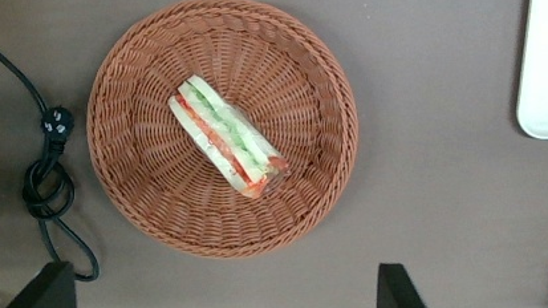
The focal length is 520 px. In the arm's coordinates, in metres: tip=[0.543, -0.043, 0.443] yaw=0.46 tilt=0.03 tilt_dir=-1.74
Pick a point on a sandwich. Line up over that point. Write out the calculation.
Sandwich: pixel (246, 158)
Spot straight below the gripper: (263, 78)
Offset right in the image ≈ -0.015 m
Offset up in the image ≈ -0.065 m
Image right, in the arm's axes = (cos(yaw), sin(yaw)) = (cos(0.46), sin(0.46)) = (0.896, 0.444)
Image up, in the arm's axes = (-sin(yaw), cos(yaw)) = (-0.444, 0.896)
Move = offset right × image right + offset up × image up = -0.015 × (0.896, 0.444) + (-0.065) × (-0.444, 0.896) = (0.015, -0.065) m
Target = tip + move = (0.543, -0.043) + (0.015, -0.065) = (0.558, -0.108) m
Length of the move = √(0.015² + (-0.065)²) = 0.067 m
Lined up to begin with (within 0.02 m)? 0.067 ≥ 0.02, so no
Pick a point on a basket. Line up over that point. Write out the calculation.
Basket: pixel (255, 52)
Spot straight below the gripper: (263, 78)
Offset right in the image ≈ -0.009 m
Offset up in the image ≈ 0.029 m
Image right, in the arm's axes = (cos(yaw), sin(yaw)) = (cos(0.46), sin(0.46)) = (0.896, 0.444)
Image up, in the arm's axes = (-sin(yaw), cos(yaw)) = (-0.444, 0.896)
Move = offset right × image right + offset up × image up = -0.009 × (0.896, 0.444) + 0.029 × (-0.444, 0.896) = (-0.021, 0.022) m
Target = tip + move = (0.543, -0.043) + (-0.021, 0.022) = (0.522, -0.021) m
Length of the move = √((-0.021)² + 0.022²) = 0.030 m
Lined up to begin with (within 0.02 m)? 0.030 ≥ 0.02, so no
